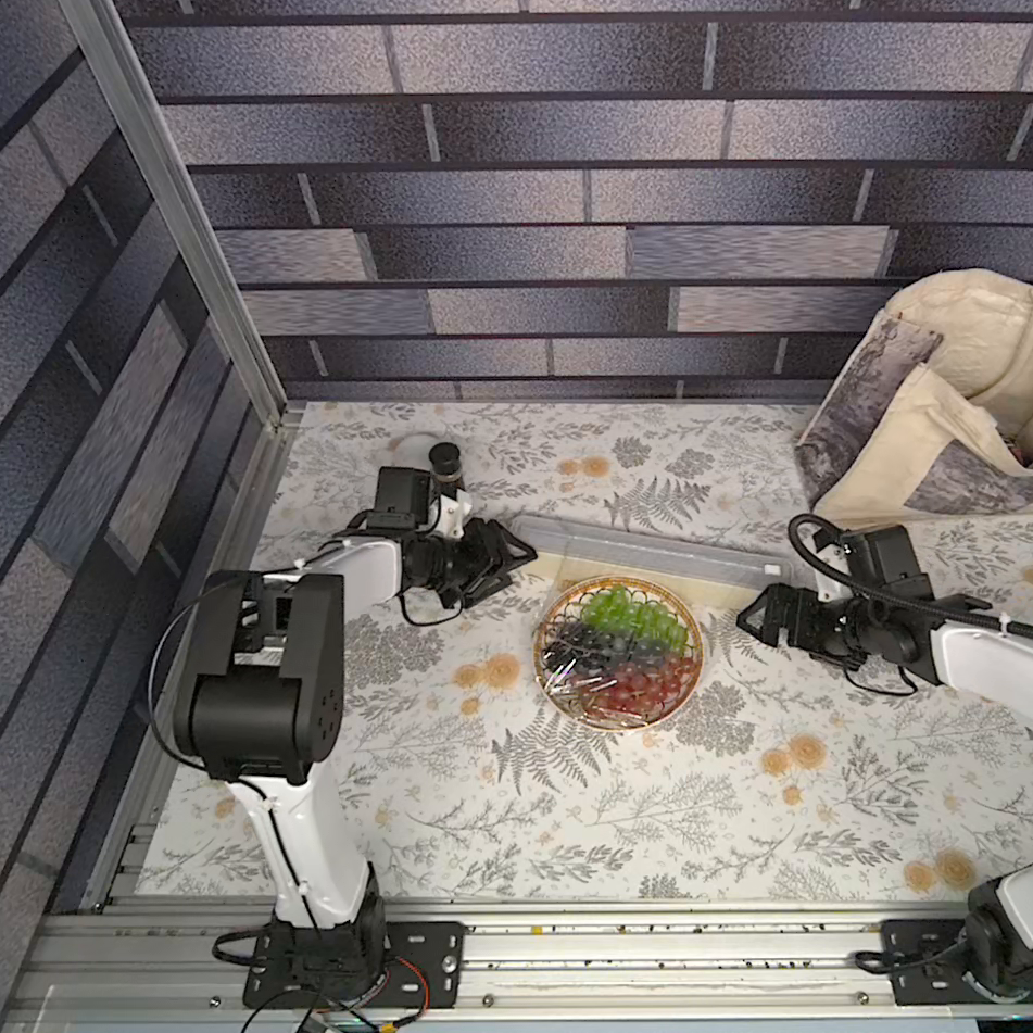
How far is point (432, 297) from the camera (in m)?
1.120
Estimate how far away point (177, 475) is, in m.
1.015
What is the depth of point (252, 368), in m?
1.190
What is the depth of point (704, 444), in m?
1.189
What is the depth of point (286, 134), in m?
0.938
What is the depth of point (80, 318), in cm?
82.8
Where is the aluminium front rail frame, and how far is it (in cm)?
(752, 1013), 74.4 cm
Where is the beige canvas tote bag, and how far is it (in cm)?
(971, 394), 109.1 cm
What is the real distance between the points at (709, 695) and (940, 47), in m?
0.781
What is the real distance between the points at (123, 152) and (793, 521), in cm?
85.9
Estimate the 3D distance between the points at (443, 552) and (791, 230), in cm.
61.8
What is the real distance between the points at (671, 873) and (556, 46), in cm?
89.5
